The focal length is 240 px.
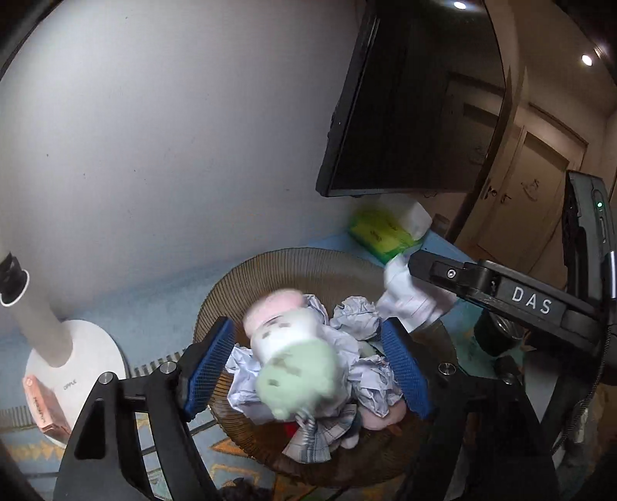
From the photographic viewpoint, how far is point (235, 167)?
257 mm

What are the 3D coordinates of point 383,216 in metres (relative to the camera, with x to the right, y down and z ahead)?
(0.166, -0.087, 0.481)

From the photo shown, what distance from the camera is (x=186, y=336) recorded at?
235 mm

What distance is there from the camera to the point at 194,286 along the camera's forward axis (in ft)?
0.957

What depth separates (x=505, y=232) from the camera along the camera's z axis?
2.461m

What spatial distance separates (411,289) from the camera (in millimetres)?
173

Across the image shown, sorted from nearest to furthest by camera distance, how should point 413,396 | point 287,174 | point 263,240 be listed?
1. point 413,396
2. point 287,174
3. point 263,240

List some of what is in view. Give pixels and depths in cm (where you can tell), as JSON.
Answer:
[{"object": "blurred plush toy", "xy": [292, 354]}, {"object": "pink box", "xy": [42, 408]}, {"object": "checked cloth", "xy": [319, 435], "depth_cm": 13.7}]

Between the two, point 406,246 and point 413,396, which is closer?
point 413,396

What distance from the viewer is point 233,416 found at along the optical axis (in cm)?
14.1

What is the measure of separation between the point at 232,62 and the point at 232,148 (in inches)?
3.99

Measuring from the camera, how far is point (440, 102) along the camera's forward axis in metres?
0.253

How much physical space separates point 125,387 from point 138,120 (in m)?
0.215

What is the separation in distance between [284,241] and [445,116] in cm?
35.3

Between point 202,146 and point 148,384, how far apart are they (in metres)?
0.230

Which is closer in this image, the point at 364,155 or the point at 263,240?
the point at 364,155

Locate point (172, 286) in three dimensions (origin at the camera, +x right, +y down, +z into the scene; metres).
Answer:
(-0.177, 0.040, 0.278)

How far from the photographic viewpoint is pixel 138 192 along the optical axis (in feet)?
0.633
